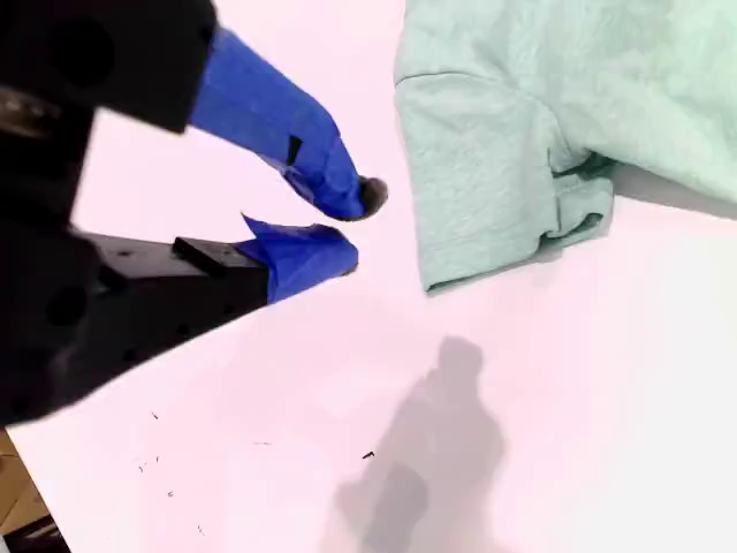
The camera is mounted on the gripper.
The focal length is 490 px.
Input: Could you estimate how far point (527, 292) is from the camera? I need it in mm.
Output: 153 mm
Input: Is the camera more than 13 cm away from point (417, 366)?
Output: yes
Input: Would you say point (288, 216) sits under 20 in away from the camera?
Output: yes
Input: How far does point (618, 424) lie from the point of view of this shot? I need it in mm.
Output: 129 mm
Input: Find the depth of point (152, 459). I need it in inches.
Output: 9.6 in
